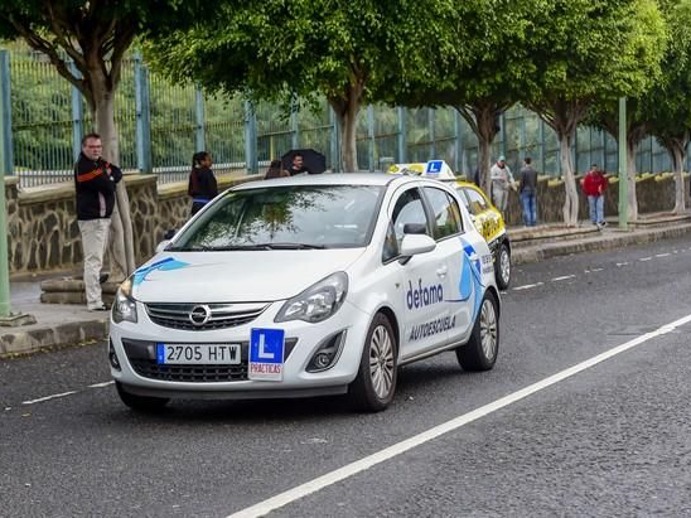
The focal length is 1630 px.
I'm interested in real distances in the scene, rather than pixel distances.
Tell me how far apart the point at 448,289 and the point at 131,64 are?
17827mm

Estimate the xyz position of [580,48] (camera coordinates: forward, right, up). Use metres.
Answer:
(35.36, 5.10, 4.57)

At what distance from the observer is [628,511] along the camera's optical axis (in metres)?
7.15

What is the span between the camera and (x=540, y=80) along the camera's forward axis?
35492 mm

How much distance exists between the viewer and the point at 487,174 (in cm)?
3728

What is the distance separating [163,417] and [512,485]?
3.16m

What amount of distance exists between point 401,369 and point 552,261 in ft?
61.0

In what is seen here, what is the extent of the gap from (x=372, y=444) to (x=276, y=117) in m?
24.6

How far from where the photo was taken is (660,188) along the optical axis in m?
69.6

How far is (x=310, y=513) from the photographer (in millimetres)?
7103

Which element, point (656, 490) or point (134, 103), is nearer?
point (656, 490)

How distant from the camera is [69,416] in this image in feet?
34.3

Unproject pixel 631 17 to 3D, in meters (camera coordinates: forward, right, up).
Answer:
(38.12, 6.68, 5.66)

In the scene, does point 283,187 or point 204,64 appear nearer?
point 283,187

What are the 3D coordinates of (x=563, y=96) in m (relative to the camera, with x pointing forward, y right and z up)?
(40.20, 5.36, 4.01)

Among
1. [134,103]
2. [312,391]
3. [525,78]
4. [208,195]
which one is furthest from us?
[525,78]

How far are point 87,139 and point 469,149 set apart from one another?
101 feet

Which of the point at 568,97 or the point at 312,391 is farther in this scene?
the point at 568,97

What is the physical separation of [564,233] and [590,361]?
25851 millimetres

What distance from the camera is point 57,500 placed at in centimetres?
755

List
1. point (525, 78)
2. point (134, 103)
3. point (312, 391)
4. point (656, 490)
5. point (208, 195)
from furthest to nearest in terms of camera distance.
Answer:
point (525, 78), point (134, 103), point (208, 195), point (312, 391), point (656, 490)

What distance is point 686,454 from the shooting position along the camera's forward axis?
28.1 feet

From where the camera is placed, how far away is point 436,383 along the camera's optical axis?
11682 millimetres
